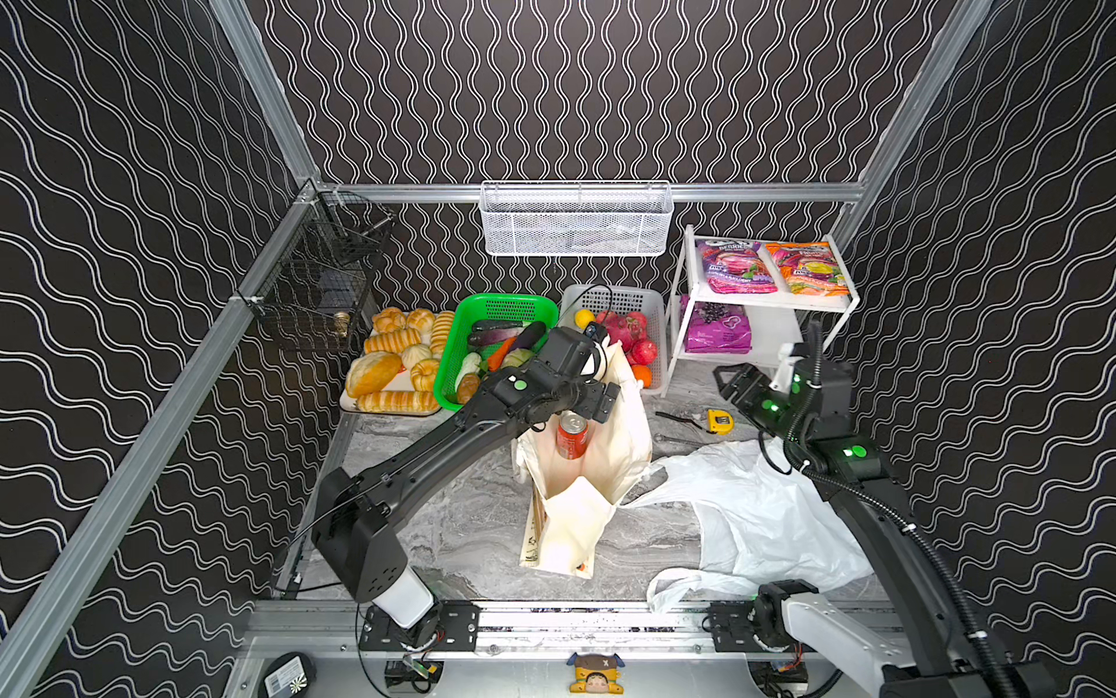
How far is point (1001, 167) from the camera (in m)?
0.65
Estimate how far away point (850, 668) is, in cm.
53.1
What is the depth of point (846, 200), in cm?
96.5
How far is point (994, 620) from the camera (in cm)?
65.7
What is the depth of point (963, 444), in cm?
70.6
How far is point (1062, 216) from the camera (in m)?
0.56
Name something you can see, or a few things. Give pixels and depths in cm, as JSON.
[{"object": "purple candy bag top shelf", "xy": [733, 267], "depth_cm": 81.0}, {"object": "yellow tape measure", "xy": [719, 422], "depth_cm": 100.0}, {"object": "purple eggplant", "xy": [530, 332], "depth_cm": 115.6}, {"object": "large golden bread loaf", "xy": [368, 373], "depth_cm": 104.4}, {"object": "orange candy bag", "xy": [809, 269], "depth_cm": 81.2}, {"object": "white bread tray", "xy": [402, 383], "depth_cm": 109.7}]
